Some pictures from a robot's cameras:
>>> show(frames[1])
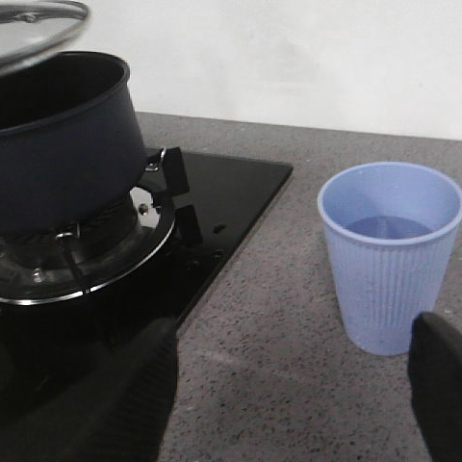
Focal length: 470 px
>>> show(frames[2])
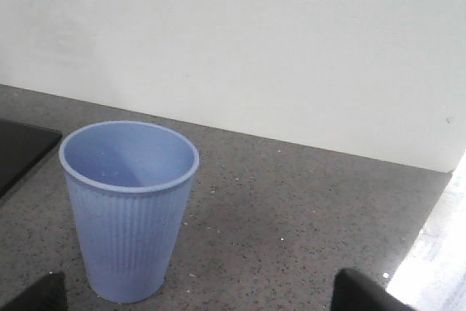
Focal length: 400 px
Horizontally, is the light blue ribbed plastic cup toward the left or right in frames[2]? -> left
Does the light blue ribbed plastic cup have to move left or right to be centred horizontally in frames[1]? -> left
